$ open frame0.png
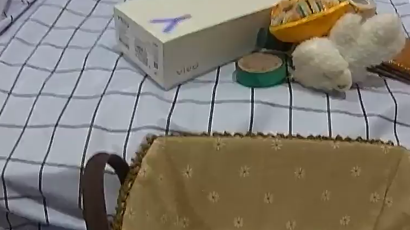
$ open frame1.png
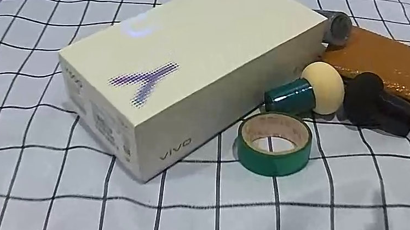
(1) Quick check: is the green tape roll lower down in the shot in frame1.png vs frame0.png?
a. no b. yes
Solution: b
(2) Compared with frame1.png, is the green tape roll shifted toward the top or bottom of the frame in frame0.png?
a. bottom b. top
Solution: b
